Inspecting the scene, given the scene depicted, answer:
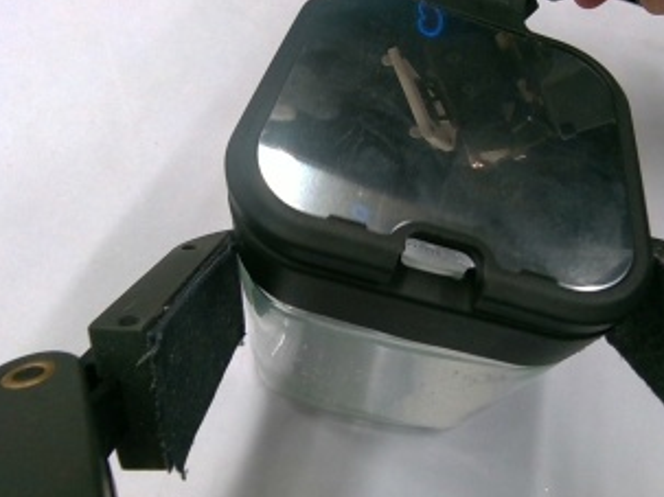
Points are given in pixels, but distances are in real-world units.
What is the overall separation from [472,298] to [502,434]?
0.10 m

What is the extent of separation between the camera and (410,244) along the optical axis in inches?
2.75

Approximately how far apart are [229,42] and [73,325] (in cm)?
14.2

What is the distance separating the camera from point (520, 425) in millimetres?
144

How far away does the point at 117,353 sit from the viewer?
0.07 metres

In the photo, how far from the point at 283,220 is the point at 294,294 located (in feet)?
0.05

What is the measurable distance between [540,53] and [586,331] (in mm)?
56

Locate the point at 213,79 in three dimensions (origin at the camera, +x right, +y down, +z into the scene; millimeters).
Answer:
(-50, -72, 209)

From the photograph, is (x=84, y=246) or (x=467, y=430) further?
(x=84, y=246)

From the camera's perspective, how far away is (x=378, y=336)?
0.268 feet

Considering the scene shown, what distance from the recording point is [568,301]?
0.214 feet

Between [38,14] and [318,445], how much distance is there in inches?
8.54

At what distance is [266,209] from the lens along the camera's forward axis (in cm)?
6.9

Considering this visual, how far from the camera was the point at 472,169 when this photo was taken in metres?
0.07

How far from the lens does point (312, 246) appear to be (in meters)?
0.07

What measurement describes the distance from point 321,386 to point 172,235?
0.283ft

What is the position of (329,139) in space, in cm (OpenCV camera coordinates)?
(0.0, -1.7, 7.5)

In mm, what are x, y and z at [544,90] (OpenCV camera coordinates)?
(39, -29, 85)

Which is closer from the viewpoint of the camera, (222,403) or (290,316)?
(290,316)

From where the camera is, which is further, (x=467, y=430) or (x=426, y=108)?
(x=467, y=430)

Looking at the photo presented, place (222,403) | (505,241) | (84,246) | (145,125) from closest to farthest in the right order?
(505,241)
(222,403)
(84,246)
(145,125)

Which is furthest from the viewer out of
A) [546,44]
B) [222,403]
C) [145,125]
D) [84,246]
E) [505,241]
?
[145,125]

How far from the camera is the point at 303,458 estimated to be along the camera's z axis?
13.4 centimetres
